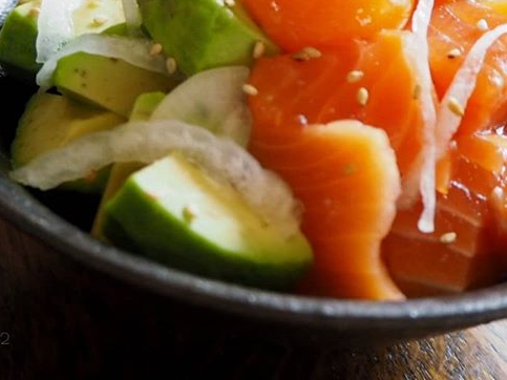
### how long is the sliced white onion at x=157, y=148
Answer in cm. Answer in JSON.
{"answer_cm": 5}

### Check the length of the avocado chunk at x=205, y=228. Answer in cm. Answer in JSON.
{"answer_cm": 4}

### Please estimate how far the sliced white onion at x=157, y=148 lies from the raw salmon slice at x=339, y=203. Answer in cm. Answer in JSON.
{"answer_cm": 4}

